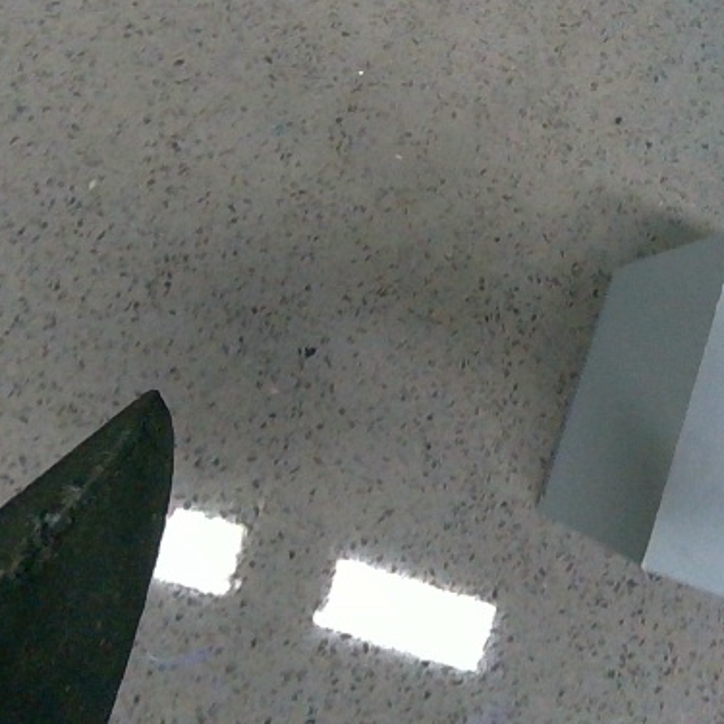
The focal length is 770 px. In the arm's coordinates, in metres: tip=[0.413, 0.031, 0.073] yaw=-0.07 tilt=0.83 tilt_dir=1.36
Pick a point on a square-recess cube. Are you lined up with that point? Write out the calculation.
Square-recess cube: pixel (686, 468)
Going straight down, the gripper lands at: (360, 467)
Offset right in the image ≈ 0.070 m
Offset up in the image ≈ -0.003 m
Image right, in the arm's axes = (cos(yaw), sin(yaw)) = (cos(-0.07), sin(-0.07)) = (0.998, -0.070)
Image up, in the arm's axes = (-sin(yaw), cos(yaw)) = (0.070, 0.998)
Move = offset right · image right + offset up · image up = 0.070 · (0.998, -0.070) + (-0.003) · (0.070, 0.998) = (0.070, -0.008) m
Target = tip + move = (0.413, 0.031) + (0.070, -0.008) = (0.483, 0.023) m
Distance to move = √(0.070² + (-0.008)²) = 0.070 m
Lined up (within 0.02 m)? 0.070 ≥ 0.02, so no
